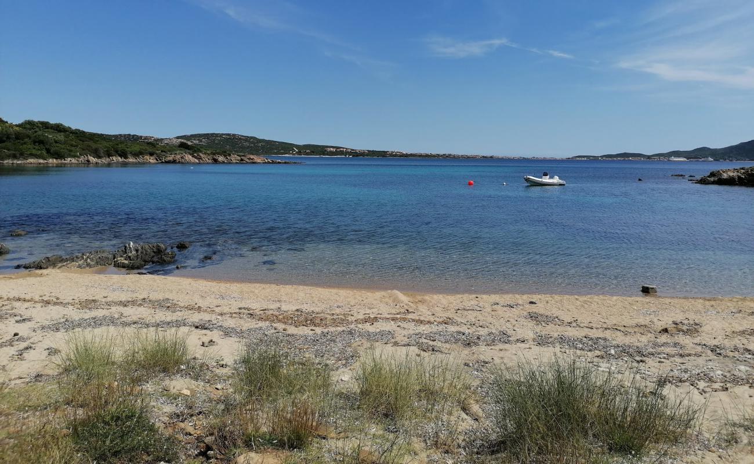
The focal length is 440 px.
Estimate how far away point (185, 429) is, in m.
5.03
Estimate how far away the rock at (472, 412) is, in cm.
572.3
